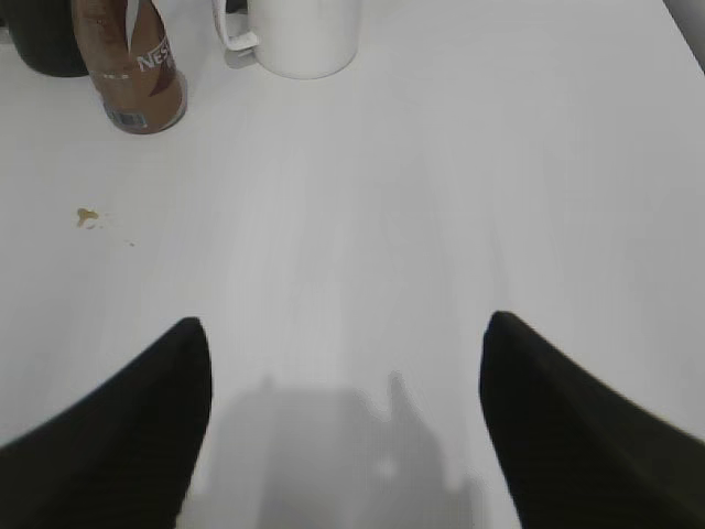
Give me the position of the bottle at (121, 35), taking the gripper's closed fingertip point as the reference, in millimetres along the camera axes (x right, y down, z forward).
(-137, -149, 201)
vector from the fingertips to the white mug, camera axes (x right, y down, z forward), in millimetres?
(-37, -175, 274)
